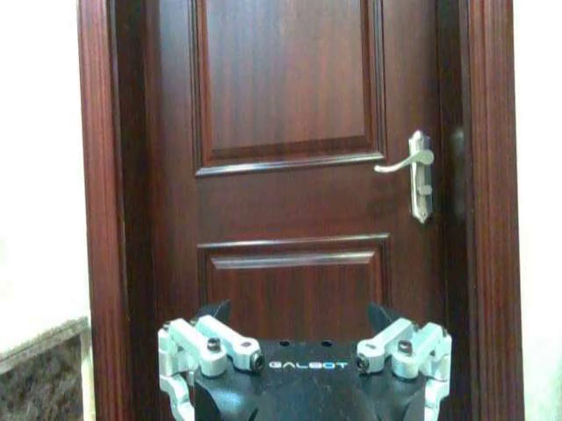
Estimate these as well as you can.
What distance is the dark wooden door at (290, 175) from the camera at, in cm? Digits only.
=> 65.7
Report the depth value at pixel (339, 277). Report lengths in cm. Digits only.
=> 64.6
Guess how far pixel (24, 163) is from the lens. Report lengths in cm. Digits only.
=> 62.8
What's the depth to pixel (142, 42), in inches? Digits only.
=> 26.9
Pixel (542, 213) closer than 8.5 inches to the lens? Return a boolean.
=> false
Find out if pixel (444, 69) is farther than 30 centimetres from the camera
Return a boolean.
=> true
